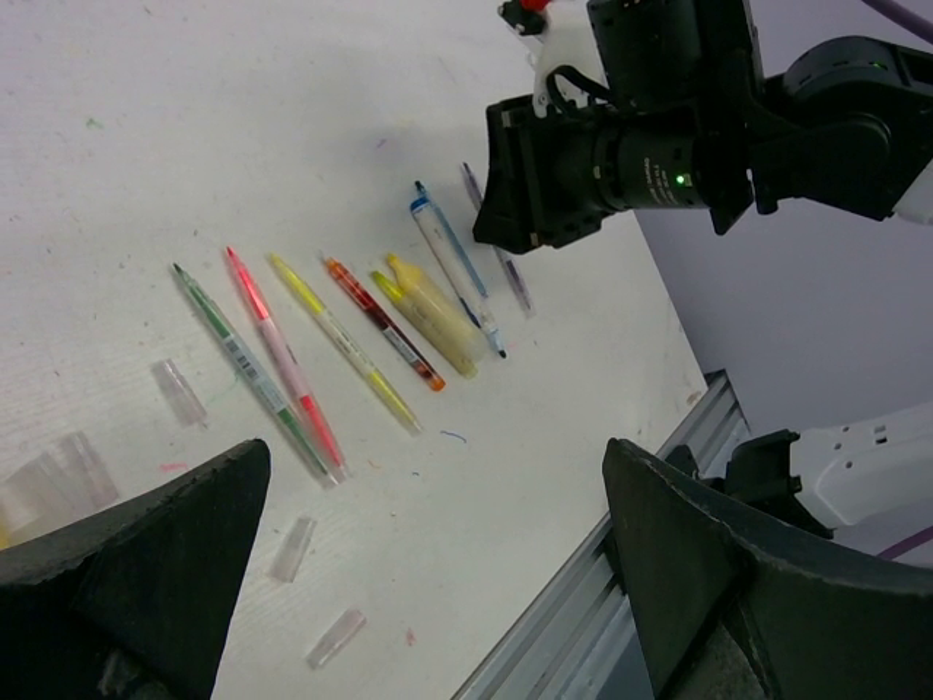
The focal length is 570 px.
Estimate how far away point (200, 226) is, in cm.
31.0
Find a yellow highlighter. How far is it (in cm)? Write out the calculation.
Pixel: (430, 314)
Opposite edges: (387, 256), (483, 352)
Apparent size = √((483 − 387)² + (352 − 256)²) = 136 px
Physical size ≈ 10.4 cm
Distance from the camera = focal length × physical size ÷ apparent size = 570 × 10.4 ÷ 136 = 43.6 cm
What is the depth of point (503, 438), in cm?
43.6
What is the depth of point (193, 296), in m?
0.297
